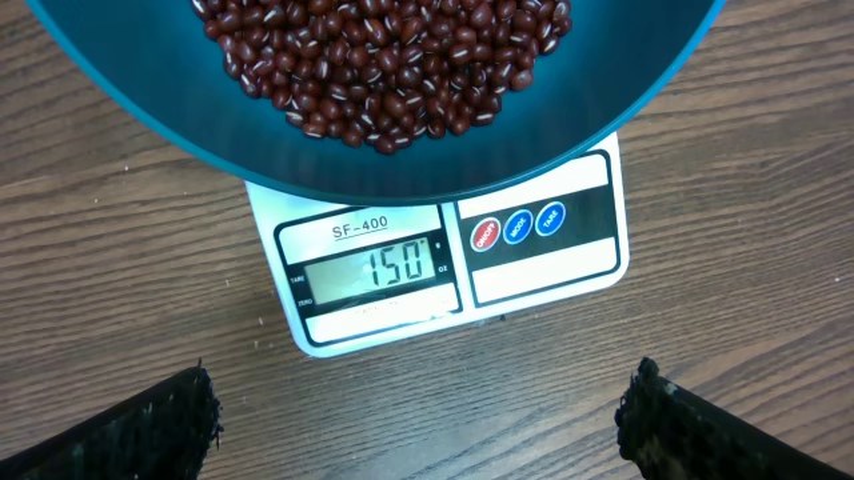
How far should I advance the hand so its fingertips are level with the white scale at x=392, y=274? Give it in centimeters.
8.8 centimeters.
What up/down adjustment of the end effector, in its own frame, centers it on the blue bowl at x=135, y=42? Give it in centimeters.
Up: 7.0 centimeters.
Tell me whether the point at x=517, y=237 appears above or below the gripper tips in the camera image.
Above.
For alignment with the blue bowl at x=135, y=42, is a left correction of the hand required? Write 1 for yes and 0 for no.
1
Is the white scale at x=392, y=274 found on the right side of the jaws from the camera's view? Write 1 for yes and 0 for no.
0
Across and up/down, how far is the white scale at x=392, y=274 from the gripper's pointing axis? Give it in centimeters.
Left: 1.5 centimeters and down: 2.1 centimeters.
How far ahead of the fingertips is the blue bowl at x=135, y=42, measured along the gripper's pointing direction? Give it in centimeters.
4.8 centimeters.
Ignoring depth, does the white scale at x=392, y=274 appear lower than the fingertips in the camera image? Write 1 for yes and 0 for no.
0.
